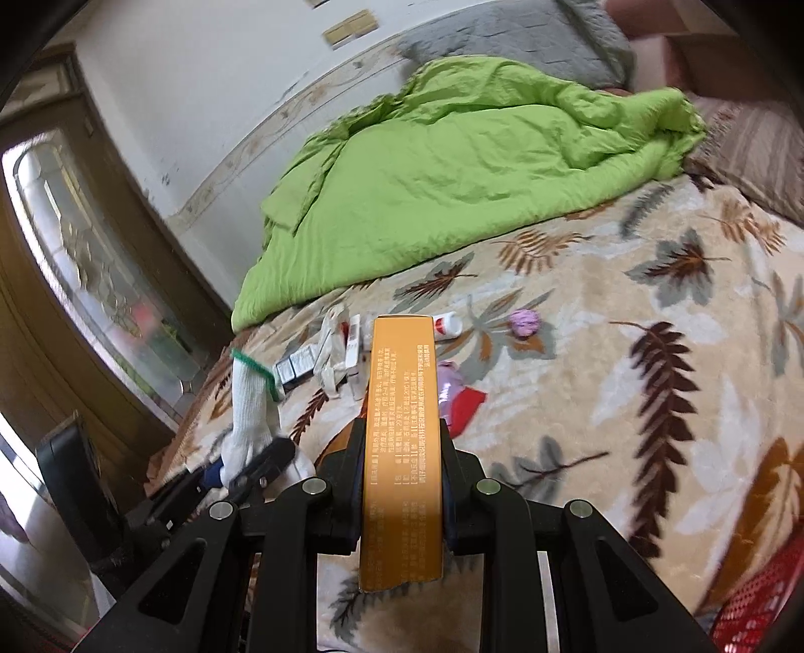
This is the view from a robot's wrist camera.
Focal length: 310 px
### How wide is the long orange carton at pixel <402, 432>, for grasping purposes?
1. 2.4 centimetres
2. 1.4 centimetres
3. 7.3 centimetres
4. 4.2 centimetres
1

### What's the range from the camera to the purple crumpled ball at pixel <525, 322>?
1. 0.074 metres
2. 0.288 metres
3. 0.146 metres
2

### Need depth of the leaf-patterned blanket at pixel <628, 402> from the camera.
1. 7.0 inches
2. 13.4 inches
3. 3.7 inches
1

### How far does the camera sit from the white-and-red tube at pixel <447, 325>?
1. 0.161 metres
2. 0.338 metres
2

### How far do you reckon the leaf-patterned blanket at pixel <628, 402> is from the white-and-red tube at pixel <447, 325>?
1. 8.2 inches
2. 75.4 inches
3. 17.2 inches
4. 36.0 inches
1

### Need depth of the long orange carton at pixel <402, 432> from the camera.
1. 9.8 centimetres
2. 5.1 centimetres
1

